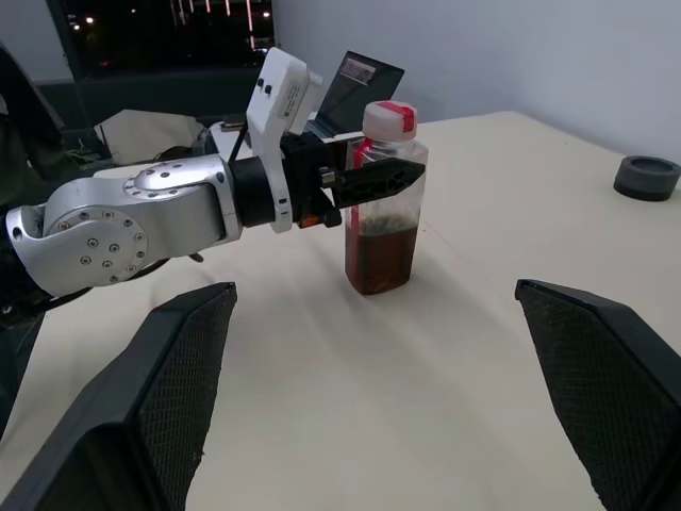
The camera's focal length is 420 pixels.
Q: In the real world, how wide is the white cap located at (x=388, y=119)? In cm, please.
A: About 3.7 cm
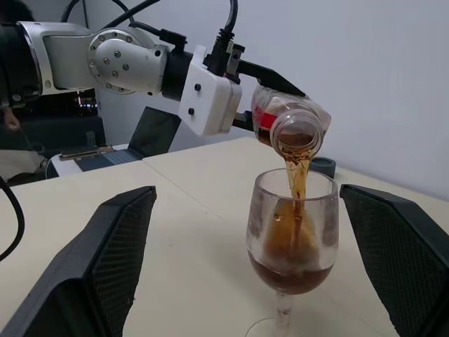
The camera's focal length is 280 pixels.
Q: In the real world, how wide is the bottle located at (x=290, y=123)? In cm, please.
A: About 5.7 cm
